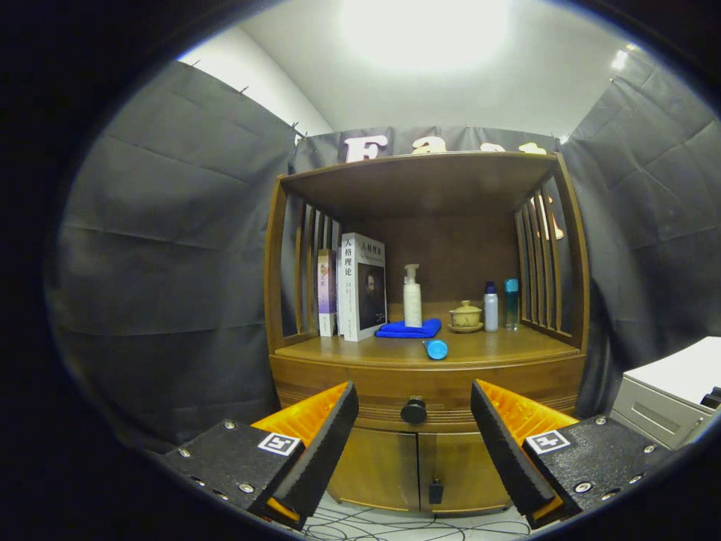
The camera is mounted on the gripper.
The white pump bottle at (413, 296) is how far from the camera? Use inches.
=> roughly 23 inches
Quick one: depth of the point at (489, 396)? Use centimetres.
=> roughly 11 centimetres
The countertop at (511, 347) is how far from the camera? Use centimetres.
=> roughly 35 centimetres
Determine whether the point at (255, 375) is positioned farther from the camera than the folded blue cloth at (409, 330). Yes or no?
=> yes
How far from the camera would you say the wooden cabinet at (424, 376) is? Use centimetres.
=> roughly 32 centimetres
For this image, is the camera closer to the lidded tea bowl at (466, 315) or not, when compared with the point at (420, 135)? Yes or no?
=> yes
